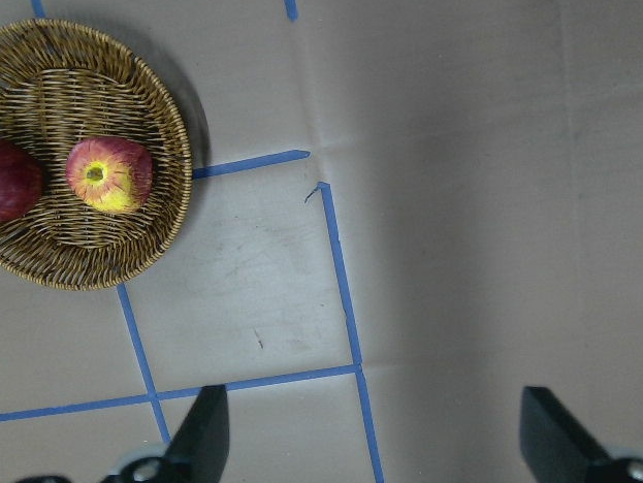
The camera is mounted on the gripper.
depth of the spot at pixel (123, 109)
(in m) That's 0.467 meters.
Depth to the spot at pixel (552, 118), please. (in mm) 445 millimeters or so.
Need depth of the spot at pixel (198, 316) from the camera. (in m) 0.521 meters.
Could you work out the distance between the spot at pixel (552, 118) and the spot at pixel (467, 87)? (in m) Roughly 0.086 meters in a straight line.
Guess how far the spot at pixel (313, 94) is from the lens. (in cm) Maybe 45.5 centimeters.
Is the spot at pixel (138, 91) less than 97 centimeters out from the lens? yes
